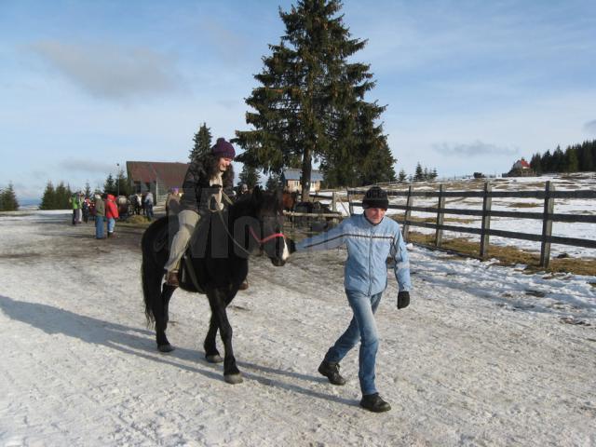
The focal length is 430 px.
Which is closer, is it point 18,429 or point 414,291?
point 18,429

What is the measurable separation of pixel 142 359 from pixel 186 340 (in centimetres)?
77

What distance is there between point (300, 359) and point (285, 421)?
1.34 metres

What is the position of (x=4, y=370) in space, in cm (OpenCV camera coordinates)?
(-300, 150, 442)

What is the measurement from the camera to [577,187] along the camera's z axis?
40250 mm

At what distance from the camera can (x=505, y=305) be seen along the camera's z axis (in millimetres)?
7168

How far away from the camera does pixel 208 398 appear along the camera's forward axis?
154 inches

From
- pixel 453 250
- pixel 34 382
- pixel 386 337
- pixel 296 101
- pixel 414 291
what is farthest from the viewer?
pixel 296 101

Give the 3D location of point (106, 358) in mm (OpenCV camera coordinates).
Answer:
(-2139, 1504, 4844)

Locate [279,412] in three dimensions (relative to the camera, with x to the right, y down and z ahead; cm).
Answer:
(-15, 159, 366)

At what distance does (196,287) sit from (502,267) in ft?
25.2

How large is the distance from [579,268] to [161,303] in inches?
344

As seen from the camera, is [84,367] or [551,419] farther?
[84,367]

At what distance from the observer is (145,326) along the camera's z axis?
612 cm

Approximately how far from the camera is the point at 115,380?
425cm

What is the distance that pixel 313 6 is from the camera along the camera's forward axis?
1029 inches

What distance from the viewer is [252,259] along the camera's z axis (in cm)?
1211

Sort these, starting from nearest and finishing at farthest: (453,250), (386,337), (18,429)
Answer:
(18,429)
(386,337)
(453,250)

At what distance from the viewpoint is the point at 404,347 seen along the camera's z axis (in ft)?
17.1

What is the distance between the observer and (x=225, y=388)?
413cm

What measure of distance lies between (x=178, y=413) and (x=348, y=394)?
152 cm

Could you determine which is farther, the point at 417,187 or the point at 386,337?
the point at 417,187

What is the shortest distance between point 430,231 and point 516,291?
1131 centimetres
